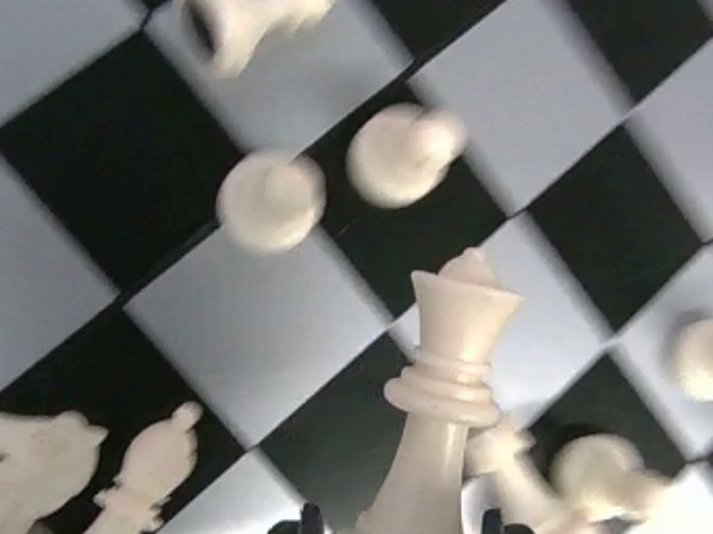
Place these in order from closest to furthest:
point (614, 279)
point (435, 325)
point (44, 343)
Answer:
1. point (435, 325)
2. point (44, 343)
3. point (614, 279)

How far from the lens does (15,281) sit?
0.128 meters

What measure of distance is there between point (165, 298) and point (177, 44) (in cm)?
4.1

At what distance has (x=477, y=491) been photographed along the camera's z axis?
5.78 inches

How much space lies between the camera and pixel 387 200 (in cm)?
14.2

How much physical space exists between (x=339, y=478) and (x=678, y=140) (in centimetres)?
9.3

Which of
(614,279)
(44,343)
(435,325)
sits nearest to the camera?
(435,325)

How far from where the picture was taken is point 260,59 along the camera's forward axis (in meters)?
0.138

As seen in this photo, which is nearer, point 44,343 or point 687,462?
point 44,343

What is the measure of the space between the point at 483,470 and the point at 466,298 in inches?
2.46

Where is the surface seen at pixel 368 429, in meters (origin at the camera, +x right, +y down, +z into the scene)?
(0.002, 0.028, 0.142)

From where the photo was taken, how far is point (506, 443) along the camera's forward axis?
0.457 feet

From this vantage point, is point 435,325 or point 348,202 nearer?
point 435,325

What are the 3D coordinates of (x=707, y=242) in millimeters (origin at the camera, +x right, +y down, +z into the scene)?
(71, -5, 161)

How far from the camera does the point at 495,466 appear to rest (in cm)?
14.0

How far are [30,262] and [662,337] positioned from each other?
115 mm

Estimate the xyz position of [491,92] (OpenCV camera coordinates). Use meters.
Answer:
(0.025, -0.032, 0.149)

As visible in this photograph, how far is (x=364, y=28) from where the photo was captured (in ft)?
0.468

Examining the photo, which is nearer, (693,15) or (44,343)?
(44,343)

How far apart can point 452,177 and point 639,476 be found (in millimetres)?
64

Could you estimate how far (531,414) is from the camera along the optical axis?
15.0cm

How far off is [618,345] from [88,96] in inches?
4.12

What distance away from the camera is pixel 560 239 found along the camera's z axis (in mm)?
152
